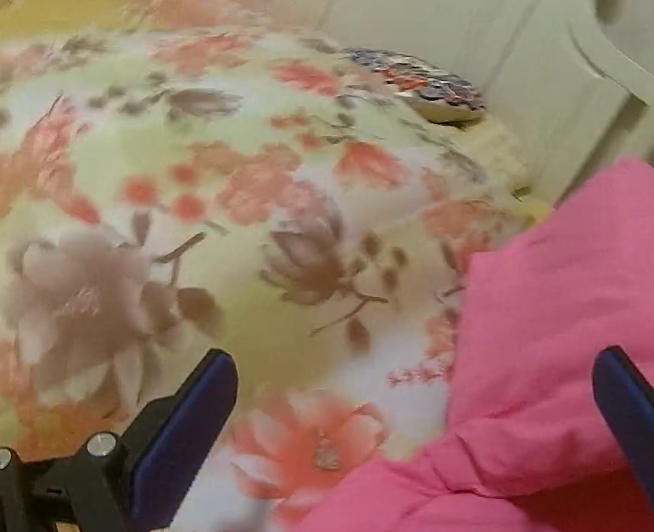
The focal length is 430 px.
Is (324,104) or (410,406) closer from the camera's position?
(410,406)

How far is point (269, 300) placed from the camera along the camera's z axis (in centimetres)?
20.5

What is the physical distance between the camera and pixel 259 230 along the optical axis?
21.6cm

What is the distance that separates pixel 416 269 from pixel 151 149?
0.178 metres

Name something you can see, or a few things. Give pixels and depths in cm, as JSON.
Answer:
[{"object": "pink jacket", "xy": [556, 470], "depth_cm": 11.6}, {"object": "flowered bedspread", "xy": [102, 225], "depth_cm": 17.2}]

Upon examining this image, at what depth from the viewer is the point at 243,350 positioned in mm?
188

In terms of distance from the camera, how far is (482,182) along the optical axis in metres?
0.374

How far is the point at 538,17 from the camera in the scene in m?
0.830

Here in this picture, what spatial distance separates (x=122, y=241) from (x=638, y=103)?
3.373 ft

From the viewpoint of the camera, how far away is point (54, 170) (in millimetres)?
178

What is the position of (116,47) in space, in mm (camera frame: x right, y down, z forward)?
(-174, -162, 282)

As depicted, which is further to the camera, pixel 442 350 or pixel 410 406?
pixel 442 350

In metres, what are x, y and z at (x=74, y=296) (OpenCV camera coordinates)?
(-0.101, 0.013, 0.151)

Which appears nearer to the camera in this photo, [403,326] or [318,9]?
[403,326]

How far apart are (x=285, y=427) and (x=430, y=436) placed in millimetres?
78

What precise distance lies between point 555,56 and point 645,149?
31.1 cm

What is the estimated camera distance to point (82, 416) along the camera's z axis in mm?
137

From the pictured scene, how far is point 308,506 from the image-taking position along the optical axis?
0.516 ft
